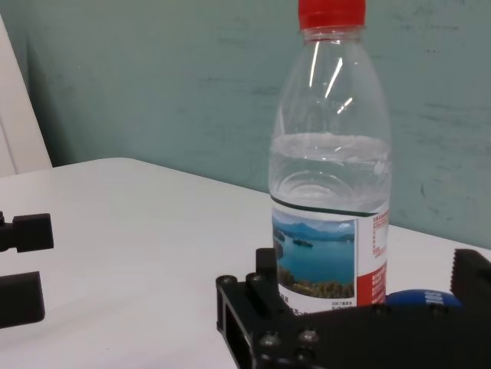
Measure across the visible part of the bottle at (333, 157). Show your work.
Physical size: about 6.0 cm
Endpoints: (270, 157), (390, 157)
Size in the image = 390 - 270 = 120 px
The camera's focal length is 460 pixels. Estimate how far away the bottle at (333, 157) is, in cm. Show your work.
Depth = focal length * physical size / size in the image = 460 * 6.0 / 120 = 23.0 cm
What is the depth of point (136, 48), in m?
0.823
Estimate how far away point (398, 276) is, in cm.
42.2
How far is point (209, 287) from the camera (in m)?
0.410
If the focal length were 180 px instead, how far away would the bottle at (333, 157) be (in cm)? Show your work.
Depth = focal length * physical size / size in the image = 180 * 6.0 / 120 = 9.0 cm
